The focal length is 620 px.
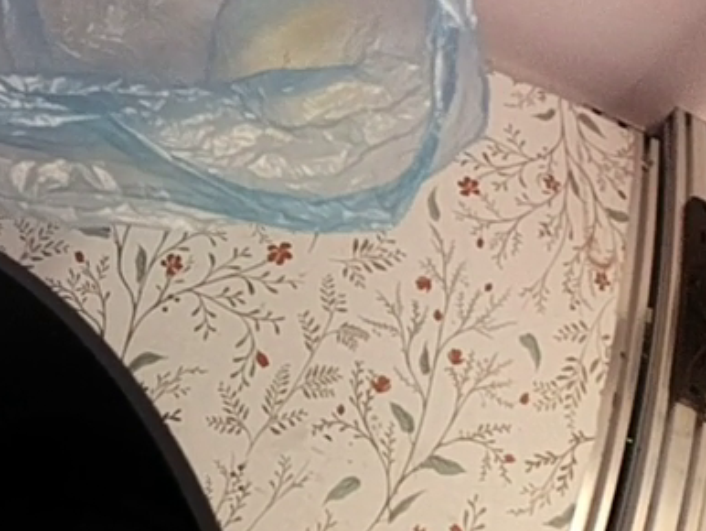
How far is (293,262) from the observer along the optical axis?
43.5 cm

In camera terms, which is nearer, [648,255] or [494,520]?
[494,520]

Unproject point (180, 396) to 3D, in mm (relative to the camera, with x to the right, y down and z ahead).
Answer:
(-109, 83, 379)

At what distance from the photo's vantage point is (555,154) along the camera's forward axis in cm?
52.1

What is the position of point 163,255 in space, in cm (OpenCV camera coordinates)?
(-13.2, -0.8, 42.2)

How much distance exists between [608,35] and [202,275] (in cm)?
43.9

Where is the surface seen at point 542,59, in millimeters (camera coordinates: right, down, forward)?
(193, -206, 588)

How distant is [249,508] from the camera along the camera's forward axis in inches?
13.94

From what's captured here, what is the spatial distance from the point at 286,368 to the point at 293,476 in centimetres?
7.1

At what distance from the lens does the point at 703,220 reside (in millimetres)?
510

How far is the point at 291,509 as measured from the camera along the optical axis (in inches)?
14.07

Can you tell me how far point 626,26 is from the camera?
1.737 feet

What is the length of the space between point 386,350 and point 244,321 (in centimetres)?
9.7

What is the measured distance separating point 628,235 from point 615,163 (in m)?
0.074

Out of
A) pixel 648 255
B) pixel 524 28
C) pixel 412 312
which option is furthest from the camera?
pixel 524 28

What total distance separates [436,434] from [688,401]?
209mm

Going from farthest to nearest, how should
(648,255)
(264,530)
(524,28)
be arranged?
(524,28), (648,255), (264,530)

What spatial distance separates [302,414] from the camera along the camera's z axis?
386 millimetres

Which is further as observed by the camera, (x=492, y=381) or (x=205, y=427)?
(x=492, y=381)

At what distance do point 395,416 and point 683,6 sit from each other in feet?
1.451

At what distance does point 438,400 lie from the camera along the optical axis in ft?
1.328

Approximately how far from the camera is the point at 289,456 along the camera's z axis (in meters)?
0.373
